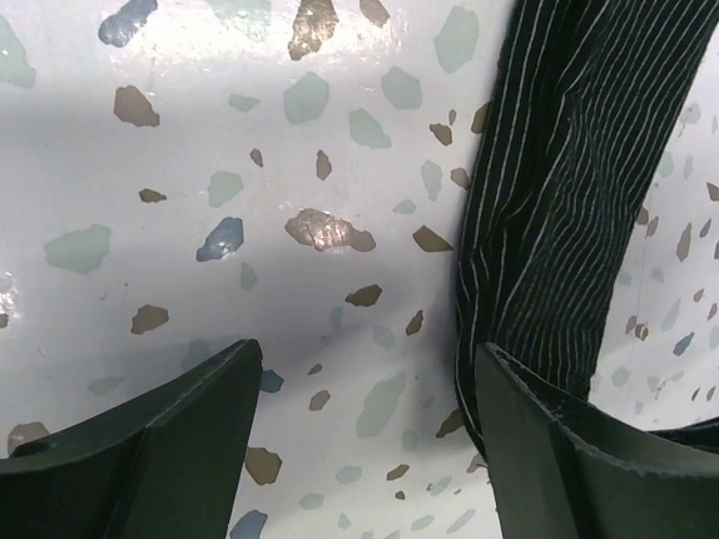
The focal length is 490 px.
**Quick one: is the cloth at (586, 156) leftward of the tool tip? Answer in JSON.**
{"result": false}

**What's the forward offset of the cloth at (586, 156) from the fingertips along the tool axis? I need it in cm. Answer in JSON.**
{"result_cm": 8.0}

